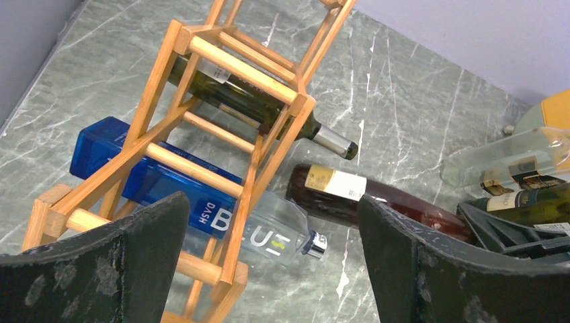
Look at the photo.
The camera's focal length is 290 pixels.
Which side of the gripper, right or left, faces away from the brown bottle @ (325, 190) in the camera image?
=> left
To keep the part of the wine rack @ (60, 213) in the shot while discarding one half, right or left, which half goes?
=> right
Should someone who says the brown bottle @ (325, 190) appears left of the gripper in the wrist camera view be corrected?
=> yes
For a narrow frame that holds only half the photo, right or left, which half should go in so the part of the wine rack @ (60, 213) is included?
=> left
